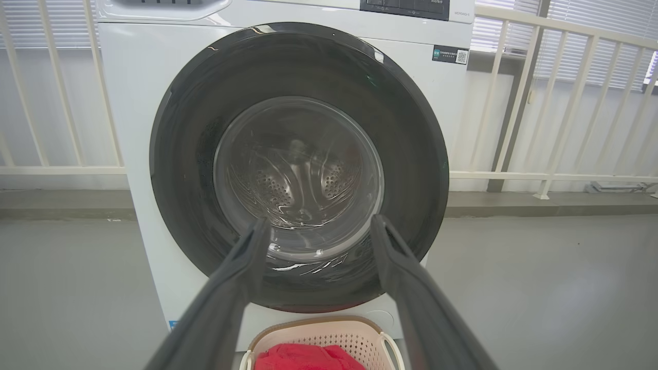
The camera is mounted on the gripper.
Prompt: how far away is the spot at pixel 218,132 from the camera in this shot
[1] 16.4 inches
[2] 10.4 inches
[3] 25.7 inches
[4] 40.2 inches
Response: 1

Prompt: Estimate the extra distance from the camera to the spot at pixel 460,167 compared with the spot at pixel 379,15.
[1] 5.3 inches
[2] 43.5 inches
[3] 10.7 inches
[4] 21.5 inches
Response: 2

Prompt: The spot at pixel 379,15 to the spot at pixel 600,156, how far?
[1] 331.8 inches
[2] 160.5 inches
[3] 685.8 inches
[4] 77.7 inches
Response: 4

Prompt: Compared with the spot at pixel 315,97, is the spot at pixel 92,146 closer to the camera?
[1] No
[2] Yes
Response: 1

Prompt: Quick one: the spot at pixel 600,156 or the spot at pixel 285,99, which is farther out from the camera?
[1] the spot at pixel 285,99
[2] the spot at pixel 600,156
Response: 2

Prompt: Not the pixel distance, the real one: how far is the spot at pixel 92,146 from the spot at pixel 460,167?
[1] 130.1 inches
[2] 48.7 inches
[3] 79.6 inches
Response: 3

